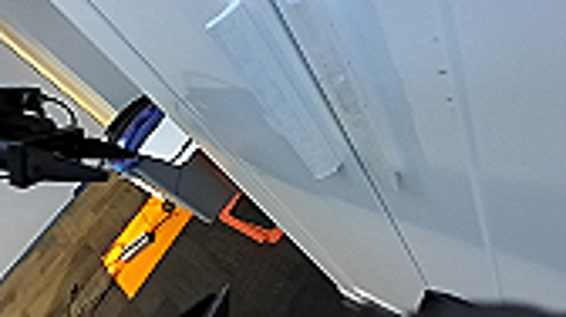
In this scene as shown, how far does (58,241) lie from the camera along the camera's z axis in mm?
2354

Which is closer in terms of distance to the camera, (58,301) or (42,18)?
(42,18)

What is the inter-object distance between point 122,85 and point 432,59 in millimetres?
1724

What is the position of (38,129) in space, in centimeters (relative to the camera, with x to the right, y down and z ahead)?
(-29.2, -3.9, 36.0)

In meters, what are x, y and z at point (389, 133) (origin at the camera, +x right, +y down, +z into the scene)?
(0.098, -0.024, 0.253)

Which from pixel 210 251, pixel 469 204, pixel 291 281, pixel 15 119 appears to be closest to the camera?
pixel 469 204

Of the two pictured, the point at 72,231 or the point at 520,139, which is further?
the point at 72,231

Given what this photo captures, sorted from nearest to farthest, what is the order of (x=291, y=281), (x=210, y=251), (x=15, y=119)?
(x=15, y=119) → (x=291, y=281) → (x=210, y=251)

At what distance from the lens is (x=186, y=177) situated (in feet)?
4.68

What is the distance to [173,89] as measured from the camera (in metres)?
0.44

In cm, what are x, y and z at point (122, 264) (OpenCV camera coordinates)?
(-91.3, 62.2, 175.7)

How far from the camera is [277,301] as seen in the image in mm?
1164

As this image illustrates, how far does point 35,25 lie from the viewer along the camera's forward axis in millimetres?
1298

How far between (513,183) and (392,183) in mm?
102

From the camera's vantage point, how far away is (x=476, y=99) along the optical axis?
18.1 centimetres

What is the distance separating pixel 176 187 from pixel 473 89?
4.503 ft

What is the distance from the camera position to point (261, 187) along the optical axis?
0.59 m

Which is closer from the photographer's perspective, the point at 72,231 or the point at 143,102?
the point at 143,102

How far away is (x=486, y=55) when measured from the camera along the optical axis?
0.16 m

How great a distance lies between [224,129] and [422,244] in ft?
1.06

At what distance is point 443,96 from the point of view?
0.635 feet

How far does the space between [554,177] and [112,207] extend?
8.269 ft
